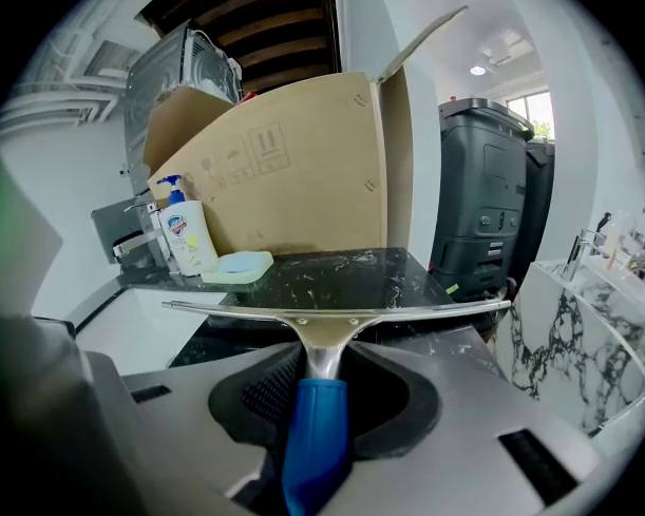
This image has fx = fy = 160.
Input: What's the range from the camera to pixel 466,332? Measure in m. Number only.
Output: 0.113
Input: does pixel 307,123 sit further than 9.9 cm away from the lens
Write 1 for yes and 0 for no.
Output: 1
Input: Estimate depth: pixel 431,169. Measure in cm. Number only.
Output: 39.4
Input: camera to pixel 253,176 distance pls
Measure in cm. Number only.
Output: 24.1
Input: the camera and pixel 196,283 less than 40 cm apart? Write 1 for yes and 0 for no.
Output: 1
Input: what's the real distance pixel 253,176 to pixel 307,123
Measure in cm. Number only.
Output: 12.0
